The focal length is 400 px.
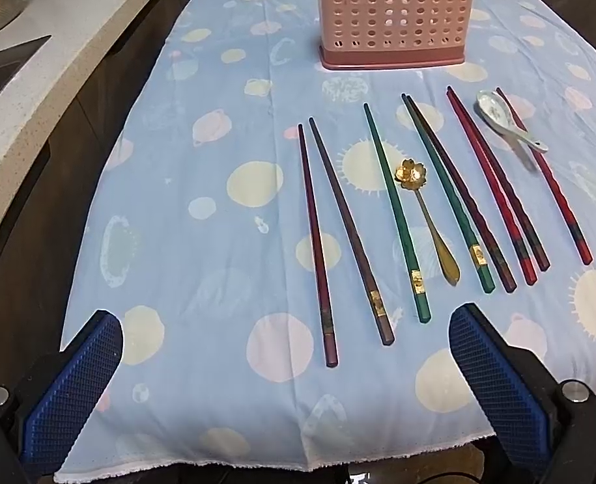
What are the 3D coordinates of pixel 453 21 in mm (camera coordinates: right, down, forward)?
(187, -251, 392)

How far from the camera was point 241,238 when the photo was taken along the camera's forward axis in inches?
12.43

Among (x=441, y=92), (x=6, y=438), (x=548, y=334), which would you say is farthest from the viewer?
(x=441, y=92)

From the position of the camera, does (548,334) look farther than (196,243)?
No

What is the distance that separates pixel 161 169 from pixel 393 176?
21.8cm

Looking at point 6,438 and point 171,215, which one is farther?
point 171,215

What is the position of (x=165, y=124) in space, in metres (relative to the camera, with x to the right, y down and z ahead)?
(-0.144, -0.126, 0.406)

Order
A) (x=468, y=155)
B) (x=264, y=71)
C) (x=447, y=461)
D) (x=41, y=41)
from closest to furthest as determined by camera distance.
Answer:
(x=468, y=155) → (x=264, y=71) → (x=41, y=41) → (x=447, y=461)

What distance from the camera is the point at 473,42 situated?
46.6 cm

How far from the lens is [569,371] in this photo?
23.2 cm

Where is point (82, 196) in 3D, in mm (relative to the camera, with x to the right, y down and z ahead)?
(-291, -55, 485)

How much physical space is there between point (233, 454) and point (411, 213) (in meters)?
0.229

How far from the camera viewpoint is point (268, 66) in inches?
17.91

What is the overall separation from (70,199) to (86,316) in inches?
9.45

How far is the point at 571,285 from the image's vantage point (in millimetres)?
263

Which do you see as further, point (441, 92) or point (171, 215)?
point (441, 92)

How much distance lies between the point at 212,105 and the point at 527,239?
0.347 m

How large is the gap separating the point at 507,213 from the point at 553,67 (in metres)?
0.300

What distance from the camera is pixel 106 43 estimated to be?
1.615 ft

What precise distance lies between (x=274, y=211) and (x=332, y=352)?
0.129m

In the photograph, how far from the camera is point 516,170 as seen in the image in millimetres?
333

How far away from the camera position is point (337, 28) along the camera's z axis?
401 millimetres

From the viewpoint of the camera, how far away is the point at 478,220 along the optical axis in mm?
303
